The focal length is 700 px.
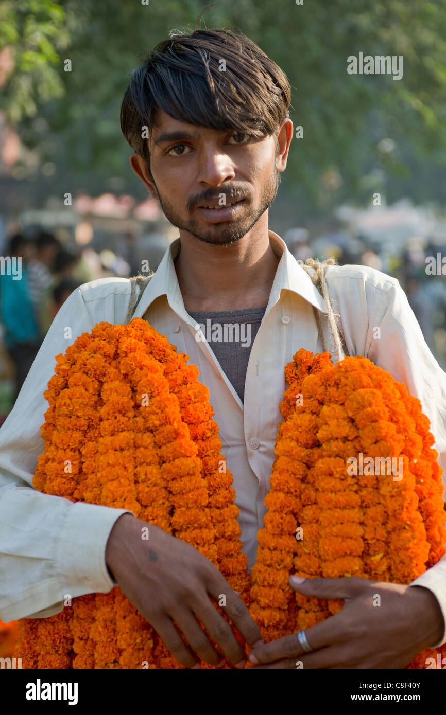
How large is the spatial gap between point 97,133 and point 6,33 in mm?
4757

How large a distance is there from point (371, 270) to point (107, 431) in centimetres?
99

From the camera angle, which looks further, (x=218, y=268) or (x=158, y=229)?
(x=158, y=229)

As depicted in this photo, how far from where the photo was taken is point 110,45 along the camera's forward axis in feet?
32.7

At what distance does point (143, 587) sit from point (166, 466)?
0.33 metres

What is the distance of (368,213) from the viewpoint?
3925cm

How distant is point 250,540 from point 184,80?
4.65 ft

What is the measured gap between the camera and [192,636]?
5.85 ft

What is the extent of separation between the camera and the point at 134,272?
1498 centimetres

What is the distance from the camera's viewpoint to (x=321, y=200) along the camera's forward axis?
22.2 m

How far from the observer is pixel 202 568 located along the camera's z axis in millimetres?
1805

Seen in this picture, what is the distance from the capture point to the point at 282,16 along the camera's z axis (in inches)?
404

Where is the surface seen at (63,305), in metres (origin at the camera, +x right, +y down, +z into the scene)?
(-0.54, -0.17, 2.34)

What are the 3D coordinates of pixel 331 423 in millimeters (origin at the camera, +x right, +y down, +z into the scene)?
(301, 183, 1932)

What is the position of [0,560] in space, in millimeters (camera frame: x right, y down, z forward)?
(-614, 563, 1932)

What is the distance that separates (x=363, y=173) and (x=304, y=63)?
26.5 feet

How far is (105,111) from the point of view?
11.0 m

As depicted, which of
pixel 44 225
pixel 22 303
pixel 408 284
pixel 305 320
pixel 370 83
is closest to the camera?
pixel 305 320

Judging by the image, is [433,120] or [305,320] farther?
[433,120]

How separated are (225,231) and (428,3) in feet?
35.9

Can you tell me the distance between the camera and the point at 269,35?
10164 millimetres

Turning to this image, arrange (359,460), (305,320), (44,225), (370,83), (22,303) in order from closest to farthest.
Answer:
(359,460), (305,320), (22,303), (370,83), (44,225)

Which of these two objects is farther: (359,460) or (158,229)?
(158,229)
